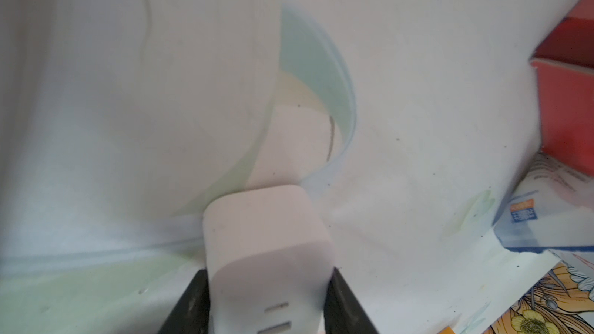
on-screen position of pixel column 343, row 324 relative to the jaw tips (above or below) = below
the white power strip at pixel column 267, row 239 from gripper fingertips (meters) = 0.034
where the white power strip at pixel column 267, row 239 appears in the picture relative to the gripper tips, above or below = above
